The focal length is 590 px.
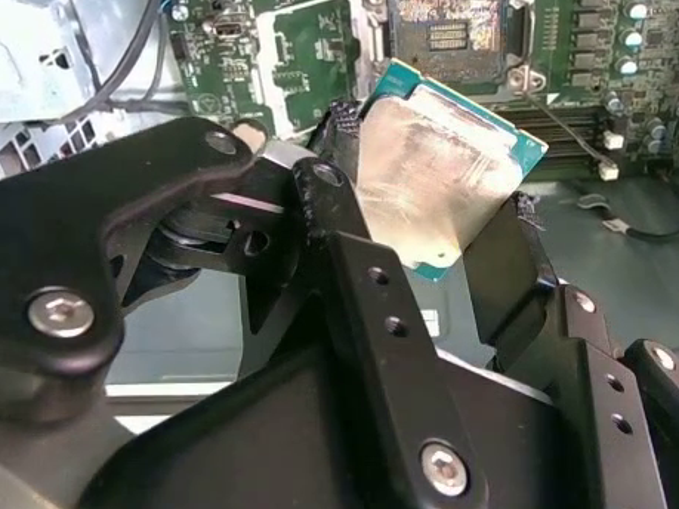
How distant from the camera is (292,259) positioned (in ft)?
0.353

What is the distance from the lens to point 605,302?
0.872ft

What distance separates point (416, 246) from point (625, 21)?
0.202 metres

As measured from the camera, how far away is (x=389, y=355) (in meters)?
0.073

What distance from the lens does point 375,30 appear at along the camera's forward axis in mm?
283

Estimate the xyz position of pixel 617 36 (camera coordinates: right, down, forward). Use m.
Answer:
(0.140, -0.110, 0.278)

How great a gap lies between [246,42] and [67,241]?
254 millimetres

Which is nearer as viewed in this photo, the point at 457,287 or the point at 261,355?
the point at 261,355

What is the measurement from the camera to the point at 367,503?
0.063 metres

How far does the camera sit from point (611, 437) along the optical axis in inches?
3.10

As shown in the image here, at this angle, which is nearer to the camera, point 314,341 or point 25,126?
point 314,341

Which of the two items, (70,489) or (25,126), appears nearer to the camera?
(70,489)

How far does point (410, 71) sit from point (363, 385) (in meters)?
0.084

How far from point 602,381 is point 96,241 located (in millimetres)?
76

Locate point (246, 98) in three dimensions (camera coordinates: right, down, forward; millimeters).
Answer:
(-51, -86, 321)

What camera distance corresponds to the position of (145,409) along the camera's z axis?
9.92 inches

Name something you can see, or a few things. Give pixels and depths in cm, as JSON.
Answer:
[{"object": "cpu cover", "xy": [306, 48], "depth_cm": 30.0}]

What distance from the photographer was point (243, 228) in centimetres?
10.7
